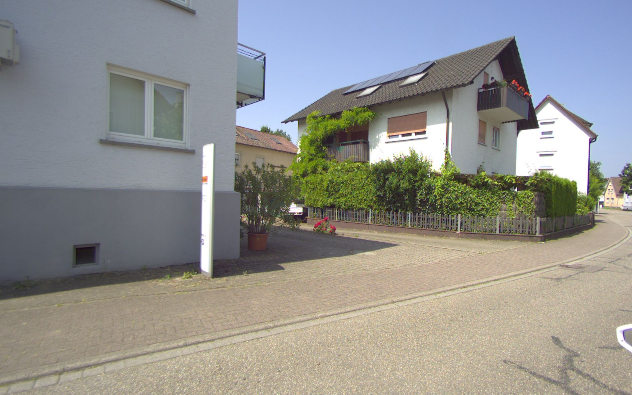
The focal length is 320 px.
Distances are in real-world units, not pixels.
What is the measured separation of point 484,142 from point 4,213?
68.3 ft

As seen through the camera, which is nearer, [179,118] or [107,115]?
[107,115]

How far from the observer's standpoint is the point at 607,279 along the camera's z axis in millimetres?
6581

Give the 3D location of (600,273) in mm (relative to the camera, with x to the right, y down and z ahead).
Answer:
(6144, 1543, 7069)

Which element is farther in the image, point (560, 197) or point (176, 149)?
point (560, 197)

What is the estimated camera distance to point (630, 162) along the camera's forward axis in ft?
232

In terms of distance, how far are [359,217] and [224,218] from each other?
10275 mm

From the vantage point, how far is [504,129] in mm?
21846

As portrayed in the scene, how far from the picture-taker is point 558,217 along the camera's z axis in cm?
1523

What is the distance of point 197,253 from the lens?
6802mm

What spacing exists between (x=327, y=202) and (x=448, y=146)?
22.1ft

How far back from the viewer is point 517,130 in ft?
91.7

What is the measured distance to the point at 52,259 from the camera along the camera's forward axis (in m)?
5.15

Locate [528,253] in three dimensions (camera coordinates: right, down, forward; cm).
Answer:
(605, 149, 931)

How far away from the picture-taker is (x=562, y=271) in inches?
289

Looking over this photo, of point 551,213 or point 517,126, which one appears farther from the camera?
point 517,126

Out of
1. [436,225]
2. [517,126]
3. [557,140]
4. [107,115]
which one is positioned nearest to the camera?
[107,115]

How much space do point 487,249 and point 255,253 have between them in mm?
6949

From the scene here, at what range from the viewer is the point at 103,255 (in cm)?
569

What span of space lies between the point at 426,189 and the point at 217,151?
961 cm

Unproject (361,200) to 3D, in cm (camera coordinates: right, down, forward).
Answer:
(221, 3, 1645)

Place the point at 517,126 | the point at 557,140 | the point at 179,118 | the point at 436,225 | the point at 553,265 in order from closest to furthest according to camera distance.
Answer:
the point at 179,118 → the point at 553,265 → the point at 436,225 → the point at 517,126 → the point at 557,140

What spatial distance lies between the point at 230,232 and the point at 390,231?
884 centimetres
